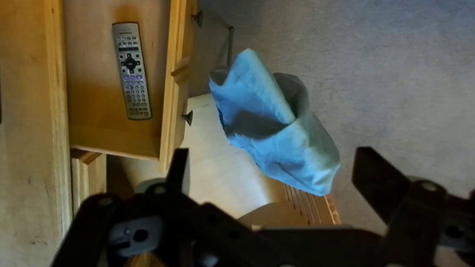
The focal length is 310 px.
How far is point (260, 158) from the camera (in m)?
0.587
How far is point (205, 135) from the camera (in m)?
0.837
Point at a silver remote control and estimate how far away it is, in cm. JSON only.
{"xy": [127, 40], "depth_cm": 59.9}
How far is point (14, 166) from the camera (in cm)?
53.9
